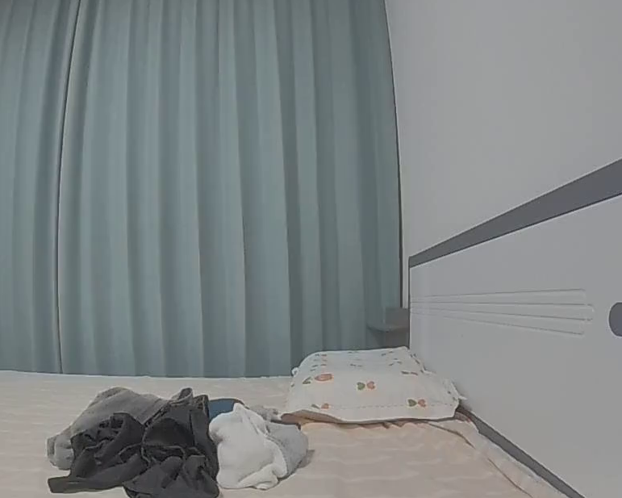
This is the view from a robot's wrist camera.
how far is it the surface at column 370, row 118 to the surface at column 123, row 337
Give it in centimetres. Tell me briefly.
Just about 159.0 centimetres.
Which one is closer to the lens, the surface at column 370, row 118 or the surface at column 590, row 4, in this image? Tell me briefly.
The surface at column 590, row 4, I think.
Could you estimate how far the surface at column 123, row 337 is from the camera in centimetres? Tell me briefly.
185.8 centimetres.
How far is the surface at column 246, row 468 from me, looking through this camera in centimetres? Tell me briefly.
It's about 59.7 centimetres away.
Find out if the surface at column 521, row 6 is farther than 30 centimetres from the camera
Yes.
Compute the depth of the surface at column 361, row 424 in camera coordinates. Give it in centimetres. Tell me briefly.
Depth: 90.4 centimetres.
